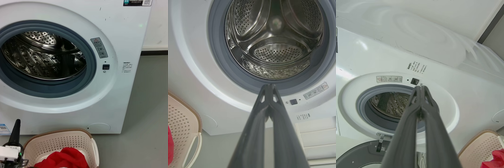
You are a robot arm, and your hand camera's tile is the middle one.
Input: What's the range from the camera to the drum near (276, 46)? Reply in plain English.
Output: Relative to the camera, the drum near (276, 46) sits at a depth of 67.7 cm.
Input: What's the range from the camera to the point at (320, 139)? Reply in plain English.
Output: Relative to the camera, the point at (320, 139) sits at a depth of 212.2 cm.
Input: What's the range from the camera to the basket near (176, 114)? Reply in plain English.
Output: Relative to the camera, the basket near (176, 114) sits at a depth of 45.8 cm.
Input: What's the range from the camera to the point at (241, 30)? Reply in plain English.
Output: Relative to the camera, the point at (241, 30) sits at a depth of 67.4 cm.
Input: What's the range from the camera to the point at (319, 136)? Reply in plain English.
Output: Relative to the camera, the point at (319, 136) sits at a depth of 213.8 cm.
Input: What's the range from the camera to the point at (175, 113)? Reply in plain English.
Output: Relative to the camera, the point at (175, 113) sits at a depth of 45.5 cm.
